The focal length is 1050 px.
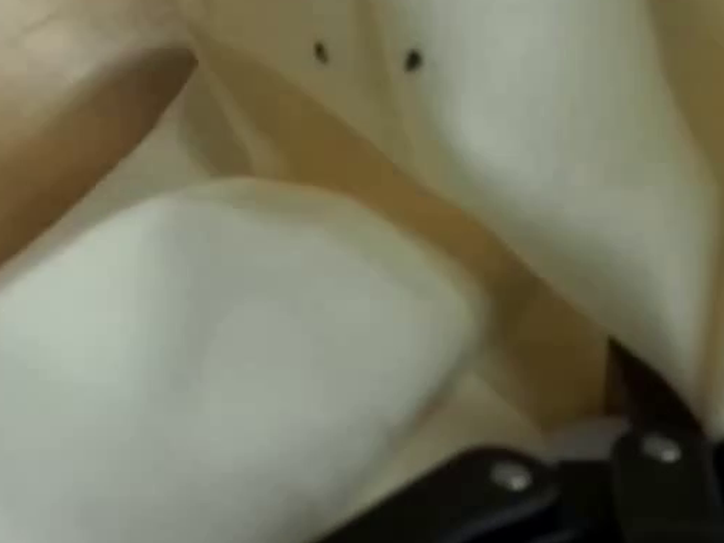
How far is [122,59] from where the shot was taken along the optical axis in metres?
0.261

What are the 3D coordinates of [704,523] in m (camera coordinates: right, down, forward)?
(0.034, 0.025, 0.102)

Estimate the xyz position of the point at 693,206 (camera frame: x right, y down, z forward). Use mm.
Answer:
(46, -9, 141)

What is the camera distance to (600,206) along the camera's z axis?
0.147 metres

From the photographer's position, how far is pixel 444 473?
11.8cm

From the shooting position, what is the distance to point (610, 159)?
14.7 cm

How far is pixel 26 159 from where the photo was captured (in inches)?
9.28

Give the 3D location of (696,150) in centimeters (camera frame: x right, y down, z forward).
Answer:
(4.6, -1.7, 14.1)

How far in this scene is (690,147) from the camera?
142 millimetres

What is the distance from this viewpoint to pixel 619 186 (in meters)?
0.146

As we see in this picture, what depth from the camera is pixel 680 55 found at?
142mm

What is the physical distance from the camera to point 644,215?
0.144 meters
